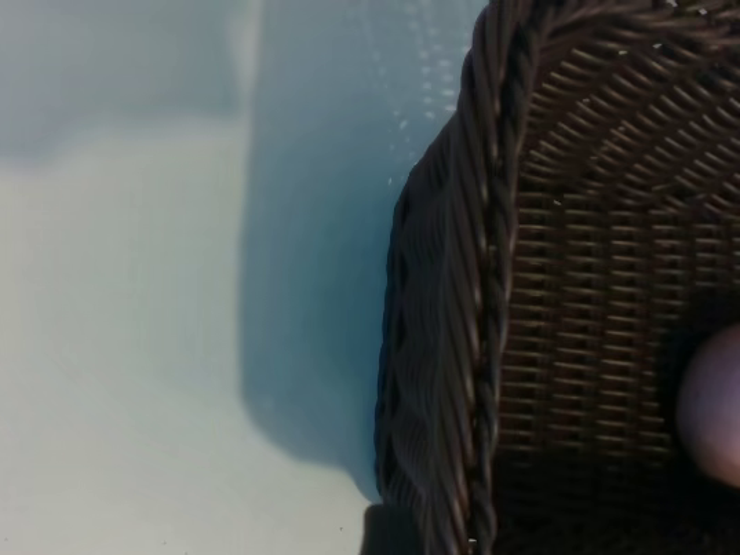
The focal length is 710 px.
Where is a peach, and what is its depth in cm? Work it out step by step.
Position in the image: (715, 406)
Endpoints: (707, 340), (707, 474)
Size in pixels = 474 − 340 = 134 px
Actual size ≈ 5.6 cm
Distance from the camera = focal length × actual size / size in pixels = 710 × 5.6 / 134 = 29.7 cm
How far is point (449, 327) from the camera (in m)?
0.184
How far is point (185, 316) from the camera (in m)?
0.257
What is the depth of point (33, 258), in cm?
23.8
